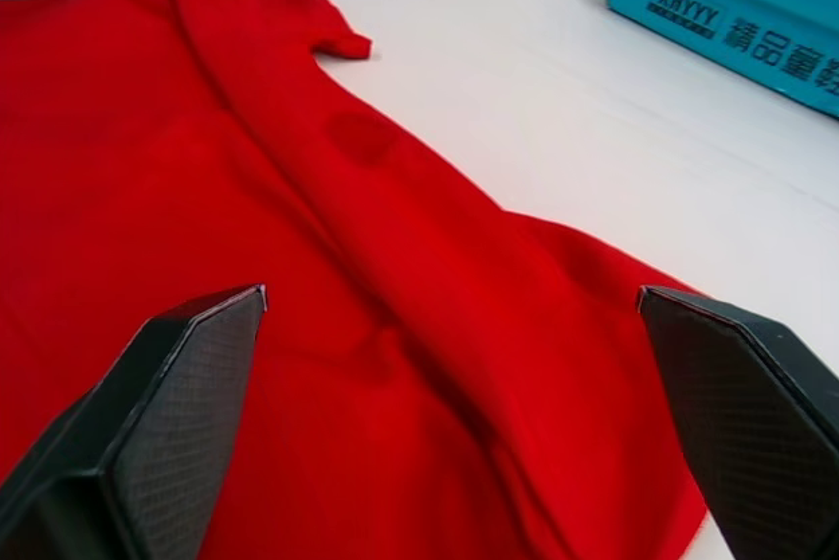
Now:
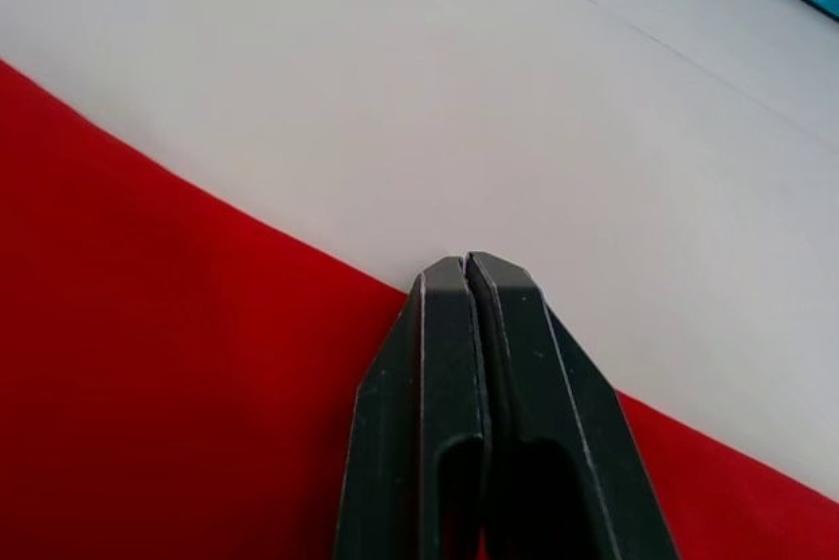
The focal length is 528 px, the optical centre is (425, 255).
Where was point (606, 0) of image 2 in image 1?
[639, 74]
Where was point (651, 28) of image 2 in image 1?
[666, 89]
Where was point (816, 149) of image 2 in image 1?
[763, 155]
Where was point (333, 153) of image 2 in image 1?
[461, 130]
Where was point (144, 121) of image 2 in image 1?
[391, 113]
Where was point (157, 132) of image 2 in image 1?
[396, 117]
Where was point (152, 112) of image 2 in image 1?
[394, 111]
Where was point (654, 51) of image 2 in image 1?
[661, 101]
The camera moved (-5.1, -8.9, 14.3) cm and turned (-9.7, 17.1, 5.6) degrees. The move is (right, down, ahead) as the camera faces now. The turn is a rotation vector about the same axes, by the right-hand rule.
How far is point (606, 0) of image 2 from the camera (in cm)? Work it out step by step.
Same point in image 1: (639, 74)
Lens distortion: small
Corrected for the turn = (639, 74) rotated by (9.7, -17.1, -5.6) degrees = (457, -30)
Disparity in x = 457 − 606 = -149 px
Pixels from centre = 457 − 425 = 32 px
Depth = (focal length × move right − pixels from centre × move ahead) / disparity = (528 × (-5.1) − 32 × 14.3) / (-149) = (-2692.8 − 457.6) / (-149) = -3150.4 / (-149) = 21.1 cm
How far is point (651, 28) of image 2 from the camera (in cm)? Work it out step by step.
Same point in image 1: (666, 89)
Lens distortion: small
Corrected for the turn = (666, 89) rotated by (9.7, -17.1, -5.6) degrees = (483, -13)
Disparity in x = 483 − 651 = -168 px
Pixels from centre = 483 − 425 = 58 px
Depth = (focal length × move right − pixels from centre × move ahead) / disparity = (528 × (-5.1) − 58 × 14.3) / (-168) = (-2692.8 − 829.4) / (-168) = -3522.2 / (-168) = 21.0 cm
